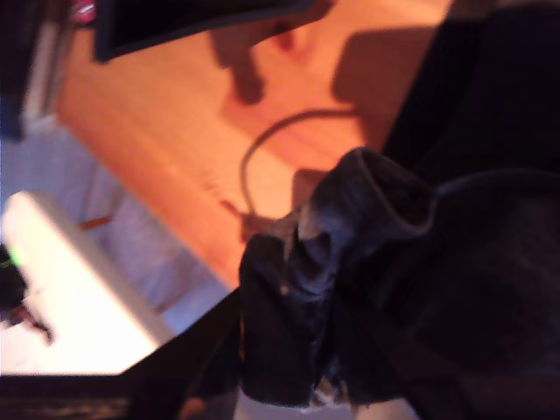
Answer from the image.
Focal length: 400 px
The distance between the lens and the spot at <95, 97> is 292 mm.
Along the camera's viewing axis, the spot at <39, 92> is 97 mm out.
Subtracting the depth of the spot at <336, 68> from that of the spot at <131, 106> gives 84 mm.
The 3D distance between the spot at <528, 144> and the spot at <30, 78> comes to 161 mm.
